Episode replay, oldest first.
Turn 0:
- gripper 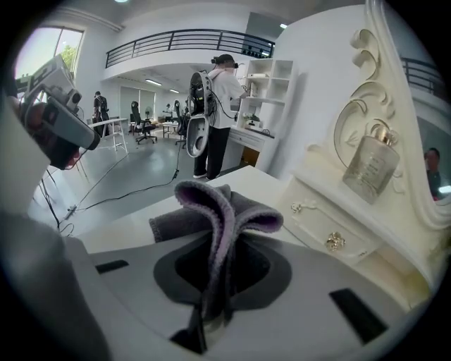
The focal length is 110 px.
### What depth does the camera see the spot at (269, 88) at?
1.16 m

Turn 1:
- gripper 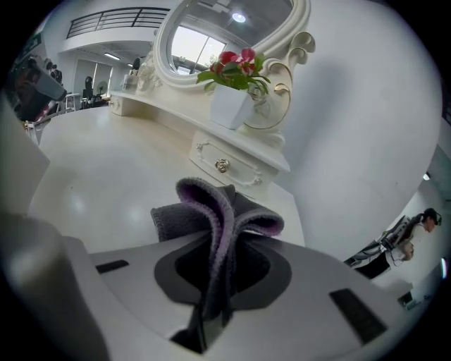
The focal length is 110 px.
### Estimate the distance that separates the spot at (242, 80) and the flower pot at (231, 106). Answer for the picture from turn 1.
0.05 m

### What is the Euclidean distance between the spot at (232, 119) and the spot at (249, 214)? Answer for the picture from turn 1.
0.16 m

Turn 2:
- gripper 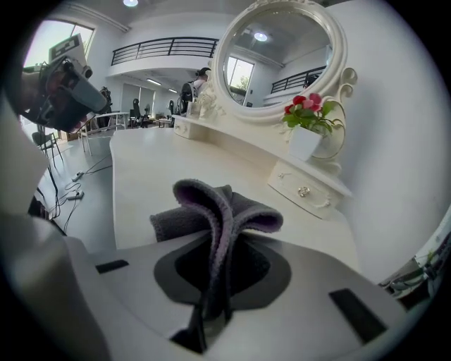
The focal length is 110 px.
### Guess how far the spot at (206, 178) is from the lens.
0.23 m

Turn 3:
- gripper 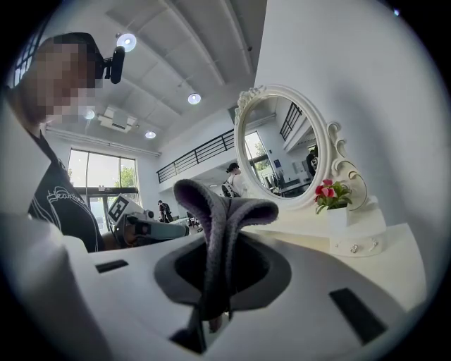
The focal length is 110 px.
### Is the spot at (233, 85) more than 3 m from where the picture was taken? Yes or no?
yes

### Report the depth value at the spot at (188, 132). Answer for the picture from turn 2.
0.44 m

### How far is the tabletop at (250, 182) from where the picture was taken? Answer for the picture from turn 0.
0.24 m

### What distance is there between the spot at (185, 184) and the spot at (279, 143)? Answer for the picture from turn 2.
0.34 m

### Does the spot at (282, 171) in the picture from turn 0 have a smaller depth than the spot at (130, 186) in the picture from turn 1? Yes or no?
no

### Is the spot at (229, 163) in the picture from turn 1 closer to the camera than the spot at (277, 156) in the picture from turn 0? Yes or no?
yes

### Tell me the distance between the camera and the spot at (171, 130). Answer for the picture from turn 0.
3.32 m

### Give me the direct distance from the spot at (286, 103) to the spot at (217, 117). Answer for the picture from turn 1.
0.17 m

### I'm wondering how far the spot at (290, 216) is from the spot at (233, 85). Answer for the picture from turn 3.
6.02 m

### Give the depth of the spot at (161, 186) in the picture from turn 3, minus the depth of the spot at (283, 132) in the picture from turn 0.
4.14 m

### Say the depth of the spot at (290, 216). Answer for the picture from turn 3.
0.47 m

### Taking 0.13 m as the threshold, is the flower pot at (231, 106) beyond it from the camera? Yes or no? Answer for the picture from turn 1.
yes

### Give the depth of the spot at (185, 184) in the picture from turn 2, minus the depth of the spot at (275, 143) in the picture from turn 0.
-1.36 m

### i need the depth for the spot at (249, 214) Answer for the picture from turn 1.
0.08 m

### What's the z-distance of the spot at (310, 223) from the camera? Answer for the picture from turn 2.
0.18 m

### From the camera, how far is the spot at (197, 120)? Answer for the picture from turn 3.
4.85 m

